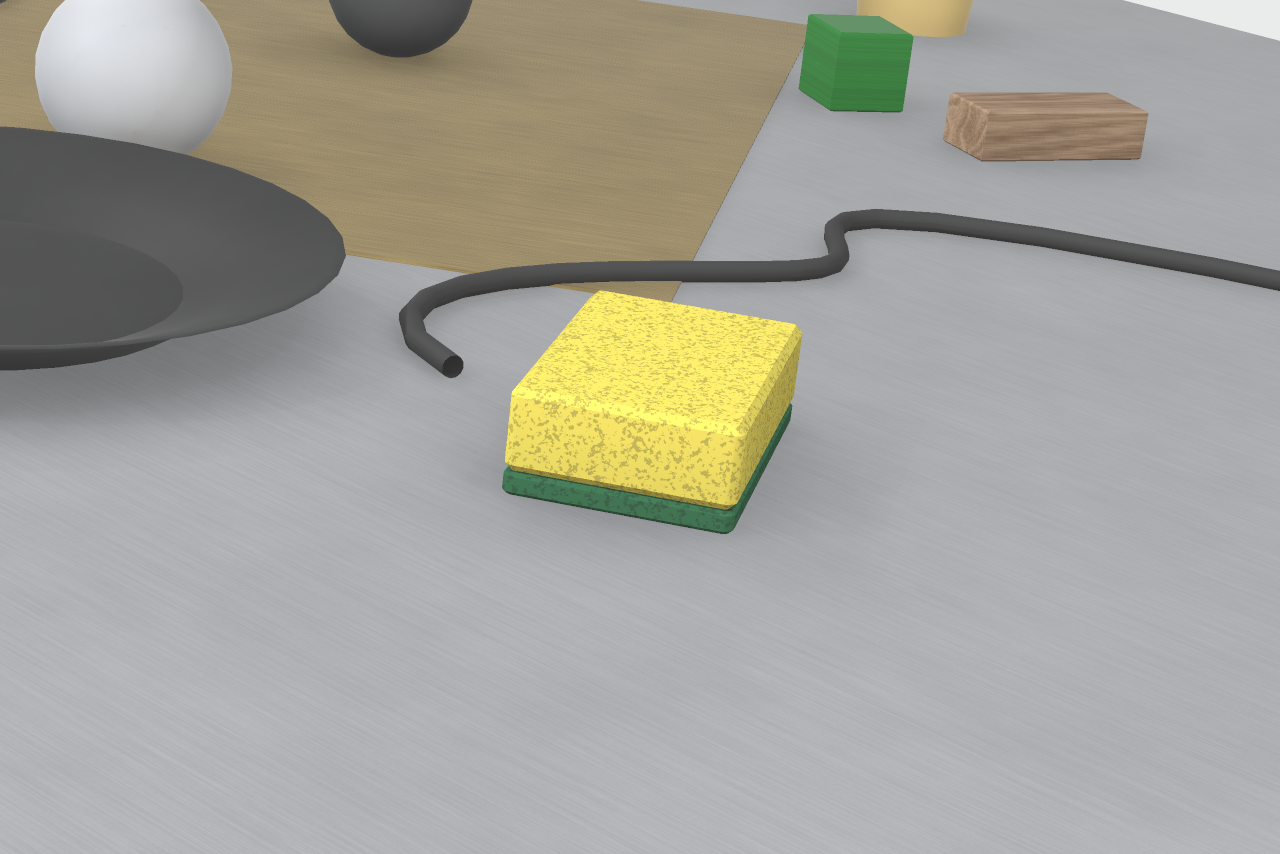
- Depth-wise, which is further back, the ball at 134,71 or the block at 855,63?
- The block
- Range to the sponge at 653,411?
- 681 mm
- Estimate depth: the surface at 426,49.
- 1091 mm
